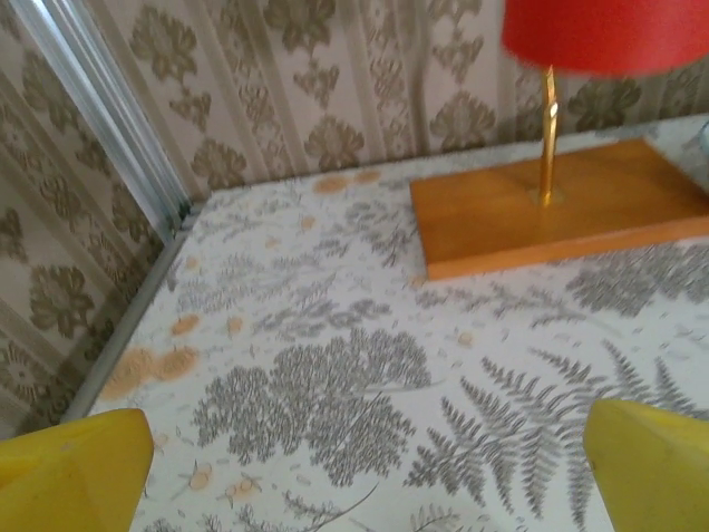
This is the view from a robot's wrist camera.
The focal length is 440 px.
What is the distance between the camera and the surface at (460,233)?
Roughly 338 millimetres from the viewpoint.
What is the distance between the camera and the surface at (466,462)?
Roughly 226 millimetres from the viewpoint.
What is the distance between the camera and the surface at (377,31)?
Roughly 412 millimetres from the viewpoint.
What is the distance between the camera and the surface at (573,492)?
Roughly 205 millimetres from the viewpoint.
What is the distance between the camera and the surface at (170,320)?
Roughly 362 millimetres from the viewpoint.
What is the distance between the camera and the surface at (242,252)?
Roughly 414 millimetres from the viewpoint.
